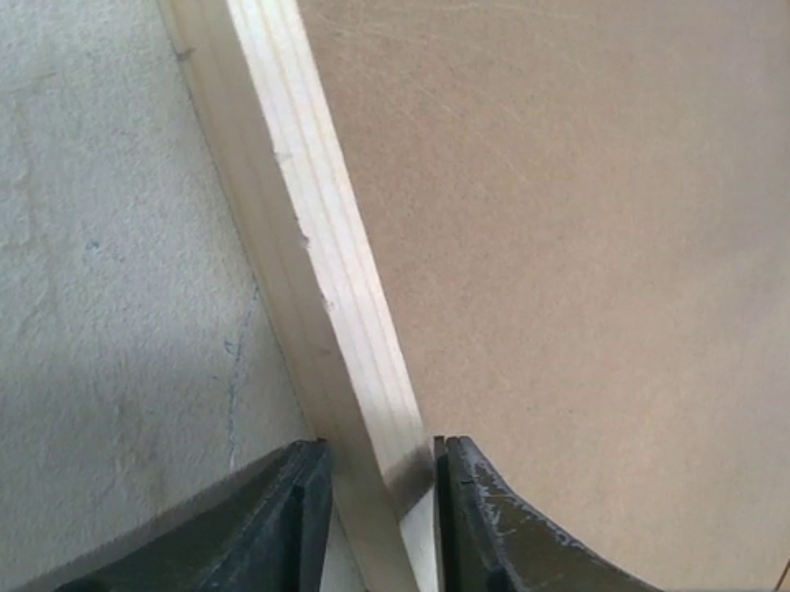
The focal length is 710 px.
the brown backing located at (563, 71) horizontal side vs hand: Right
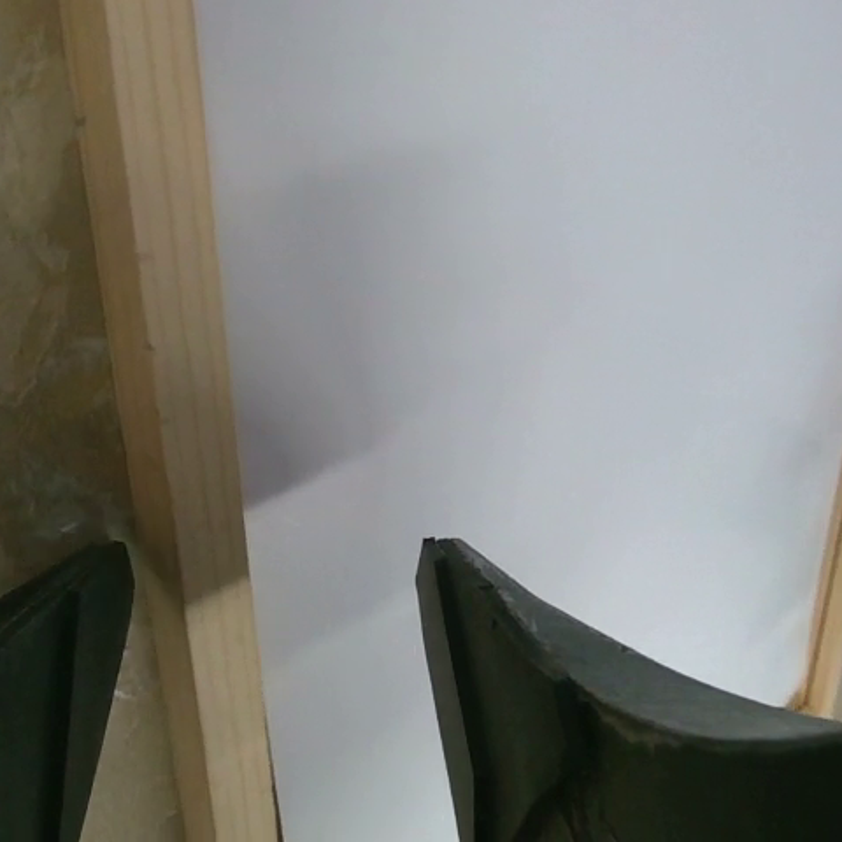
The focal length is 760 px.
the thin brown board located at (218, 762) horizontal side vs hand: Left
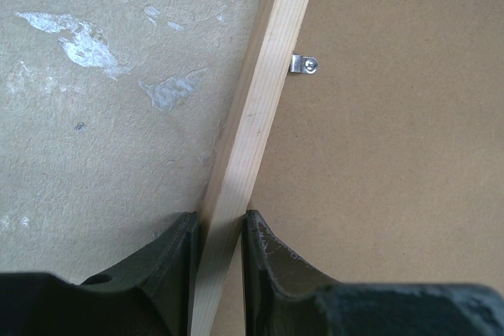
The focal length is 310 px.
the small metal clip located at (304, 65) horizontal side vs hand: Right
